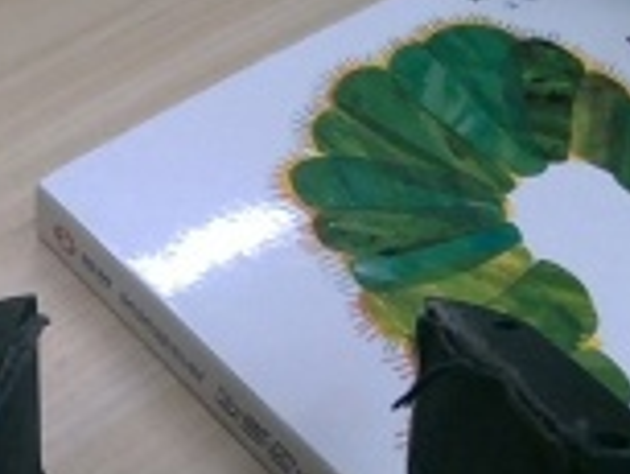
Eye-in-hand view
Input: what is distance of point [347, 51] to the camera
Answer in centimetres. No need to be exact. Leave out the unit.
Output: 21
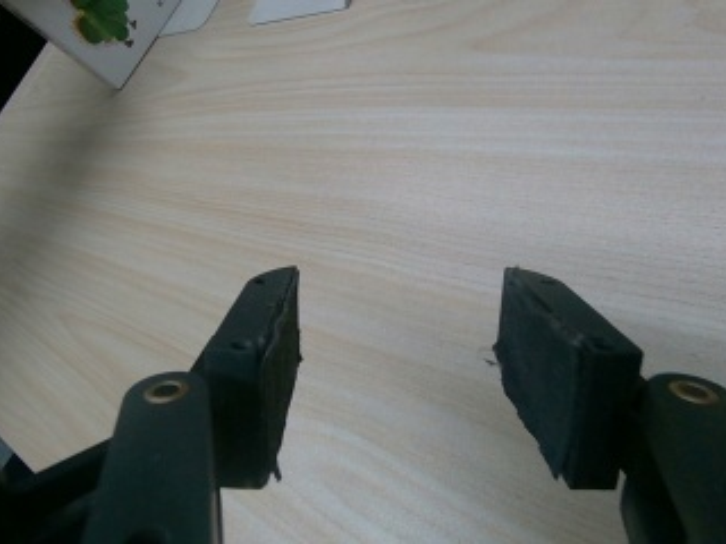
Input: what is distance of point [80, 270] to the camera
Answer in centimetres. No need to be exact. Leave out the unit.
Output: 28
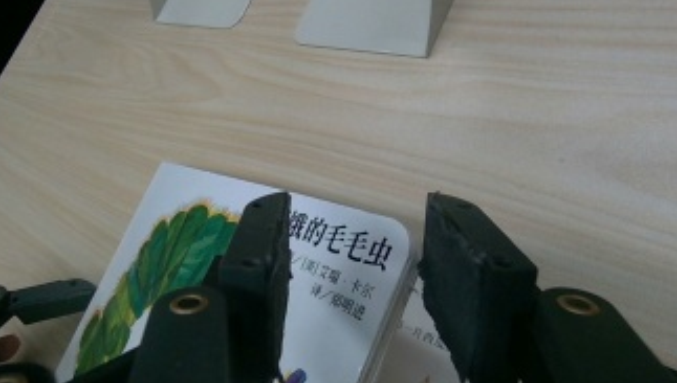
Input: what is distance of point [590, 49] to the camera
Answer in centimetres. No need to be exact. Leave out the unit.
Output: 18
